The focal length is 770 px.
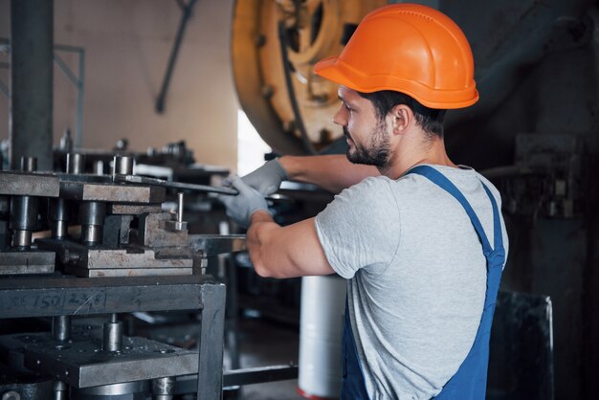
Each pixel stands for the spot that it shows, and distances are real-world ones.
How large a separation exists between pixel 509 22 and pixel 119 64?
638 centimetres

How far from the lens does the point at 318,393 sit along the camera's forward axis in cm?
233

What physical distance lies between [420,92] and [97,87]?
6859 millimetres

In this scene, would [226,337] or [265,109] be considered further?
[226,337]

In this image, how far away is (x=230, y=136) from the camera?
8453mm

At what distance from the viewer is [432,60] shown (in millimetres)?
1315

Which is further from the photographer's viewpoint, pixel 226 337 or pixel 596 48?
pixel 226 337

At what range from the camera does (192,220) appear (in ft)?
11.5

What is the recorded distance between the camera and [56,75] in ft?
24.7

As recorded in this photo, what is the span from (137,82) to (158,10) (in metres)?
0.80

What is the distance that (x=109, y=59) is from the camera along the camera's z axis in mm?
7793

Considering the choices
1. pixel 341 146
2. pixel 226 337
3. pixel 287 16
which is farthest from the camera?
pixel 226 337

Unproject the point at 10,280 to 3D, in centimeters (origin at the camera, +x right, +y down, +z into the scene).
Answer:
(-45, 13, 121)

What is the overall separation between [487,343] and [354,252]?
0.36 meters

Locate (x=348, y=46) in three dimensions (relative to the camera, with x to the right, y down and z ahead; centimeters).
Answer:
(9, -28, 140)

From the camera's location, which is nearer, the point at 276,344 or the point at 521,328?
the point at 521,328

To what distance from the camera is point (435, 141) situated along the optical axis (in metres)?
1.36

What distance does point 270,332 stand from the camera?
4402mm

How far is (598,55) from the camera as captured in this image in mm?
1883

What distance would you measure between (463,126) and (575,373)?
0.71m

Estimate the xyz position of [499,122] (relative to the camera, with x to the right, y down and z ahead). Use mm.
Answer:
(553, -215, 2137)

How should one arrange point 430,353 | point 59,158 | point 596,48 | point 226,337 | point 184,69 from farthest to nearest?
1. point 184,69
2. point 59,158
3. point 226,337
4. point 596,48
5. point 430,353

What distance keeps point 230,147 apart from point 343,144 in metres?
6.31
